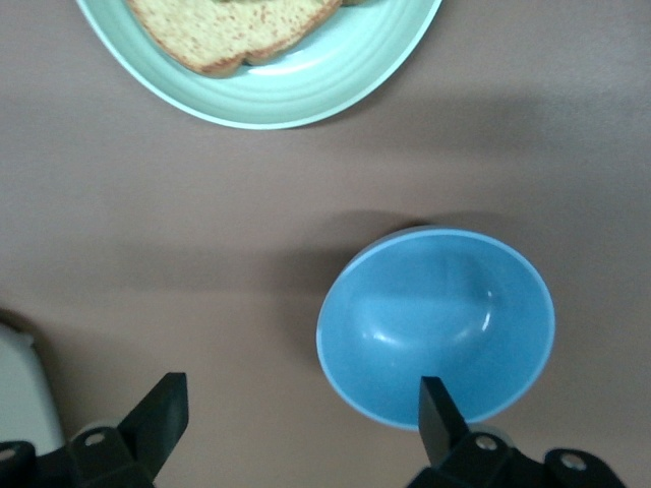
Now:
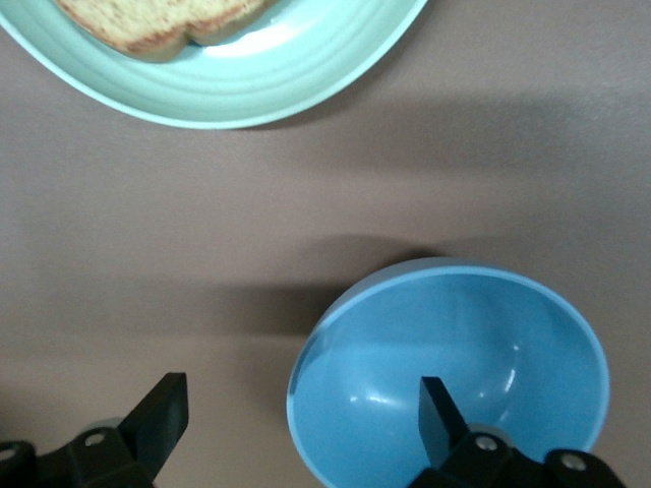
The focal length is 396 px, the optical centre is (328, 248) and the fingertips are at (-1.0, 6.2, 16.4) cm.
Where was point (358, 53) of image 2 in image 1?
[372, 73]
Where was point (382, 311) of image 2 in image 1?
[387, 270]
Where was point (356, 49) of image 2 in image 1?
[371, 69]
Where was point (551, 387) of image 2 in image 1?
[517, 325]
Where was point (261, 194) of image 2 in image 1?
[295, 178]
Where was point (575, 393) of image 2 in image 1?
[532, 328]
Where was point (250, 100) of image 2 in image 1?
[290, 106]
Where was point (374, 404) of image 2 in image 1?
[381, 343]
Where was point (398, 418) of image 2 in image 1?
[400, 354]
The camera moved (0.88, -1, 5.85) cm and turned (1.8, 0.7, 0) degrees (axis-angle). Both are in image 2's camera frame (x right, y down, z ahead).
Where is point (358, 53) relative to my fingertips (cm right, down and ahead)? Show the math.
Same point in image 1: (372, 73)
Lens distortion: small
Corrected for the turn = (372, 73) rotated by (-1.8, -0.7, 0) degrees = (367, 88)
Shift in y = 88 - 53 = 35 px
Pixels from centre = 88 - 248 = -160 px
Depth = (focal length * move down - pixels from centre * move ahead) / shift = (396 * (-1) - (-160) * 5.85) / 35 = (-396 - (-936)) / 35 = 540 / 35 = 15.4 cm
Right of the camera = (x - centre x) * depth / focal length = (358 - 328) * 15.4 / 396 = 1.2 cm
Down from the camera = (y - centre y) * depth / focal length = (53 - 248) * 15.4 / 396 = -7.6 cm
Offset = (right, down, depth) - fingertips = (1.2, -7.6, 15.4) - (-1.0, 6.2, 16.4) = (2.2, -13.8, -1.0) cm
Between the fingers? no
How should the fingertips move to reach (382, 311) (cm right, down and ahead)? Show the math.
Same point in image 1: (387, 270)
Lens distortion: small
Corrected for the turn = (387, 270) rotated by (-1.8, -0.7, 0) degrees = (382, 282)
Shift in y = 282 - 311 = -29 px
Pixels from centre = 282 - 248 = 34 px
Depth = (focal length * move down - pixels from centre * move ahead) / shift = (396 * (-1) - 34 * 5.85) / (-29) = (-396 - 198.9) / (-29) = -594.9 / (-29) = 20.5 cm
Right of the camera = (x - centre x) * depth / focal length = (382 - 328) * 20.5 / 396 = 2.8 cm
Down from the camera = (y - centre y) * depth / focal length = (311 - 248) * 20.5 / 396 = 3.3 cm
Offset = (right, down, depth) - fingertips = (2.8, 3.3, 20.5) - (-1.0, 6.2, 16.4) = (3.8, -2.9, 4.1) cm
Between the fingers? no
